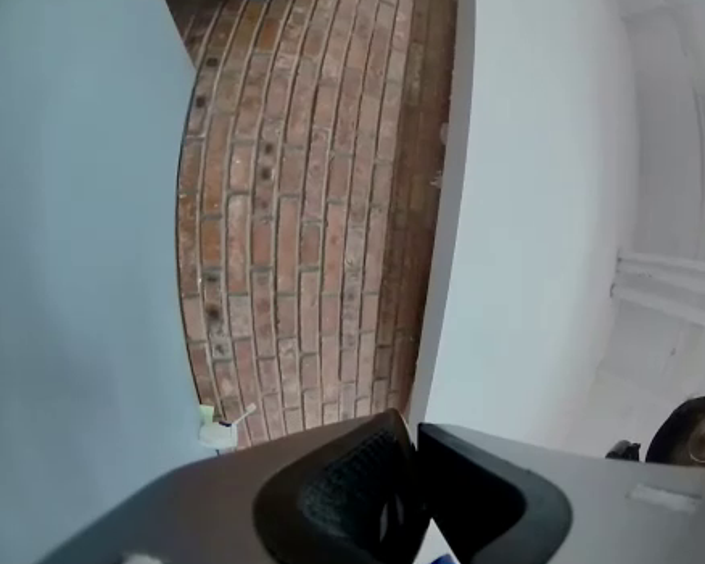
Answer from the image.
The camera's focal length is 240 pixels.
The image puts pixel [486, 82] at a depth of 514 mm.
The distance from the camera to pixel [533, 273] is 693 mm.
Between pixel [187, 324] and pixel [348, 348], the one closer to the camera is pixel [187, 324].
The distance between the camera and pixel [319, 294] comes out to 665 mm.
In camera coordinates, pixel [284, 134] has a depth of 558 mm.
